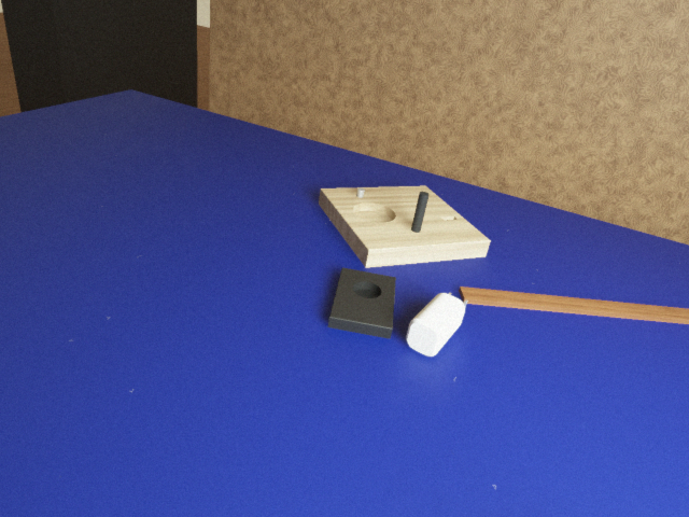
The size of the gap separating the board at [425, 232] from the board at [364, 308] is 20 millimetres.
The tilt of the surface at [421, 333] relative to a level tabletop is 90°.
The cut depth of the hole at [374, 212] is 8 millimetres.
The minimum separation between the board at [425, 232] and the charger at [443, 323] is 64 millimetres.
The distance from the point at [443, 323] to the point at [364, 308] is 56 millimetres.
